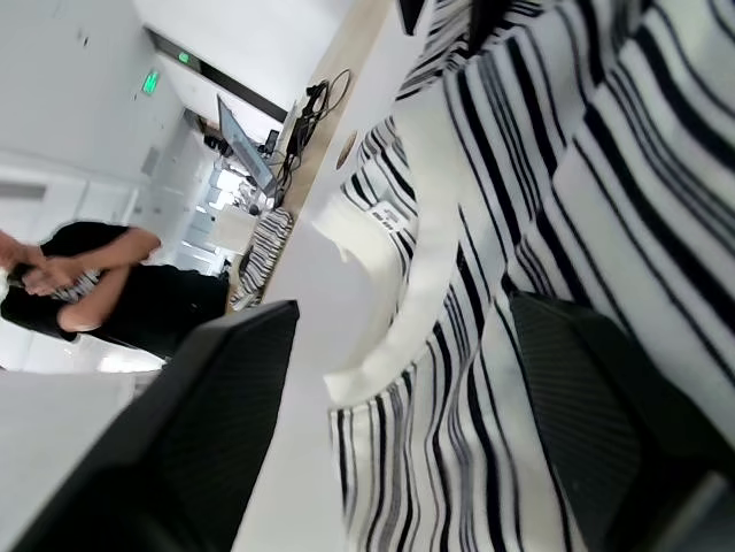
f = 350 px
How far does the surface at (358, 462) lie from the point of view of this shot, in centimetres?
approx. 18 centimetres
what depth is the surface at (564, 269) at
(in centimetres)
approx. 10 centimetres
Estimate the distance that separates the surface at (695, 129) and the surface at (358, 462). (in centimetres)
approx. 19 centimetres
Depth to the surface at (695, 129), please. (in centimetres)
approx. 9 centimetres
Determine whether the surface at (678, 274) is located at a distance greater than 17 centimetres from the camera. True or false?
false
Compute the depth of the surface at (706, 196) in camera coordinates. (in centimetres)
approx. 8 centimetres
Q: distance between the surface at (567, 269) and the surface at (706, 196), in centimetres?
approx. 3 centimetres
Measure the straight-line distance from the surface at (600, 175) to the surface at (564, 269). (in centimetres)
approx. 3 centimetres
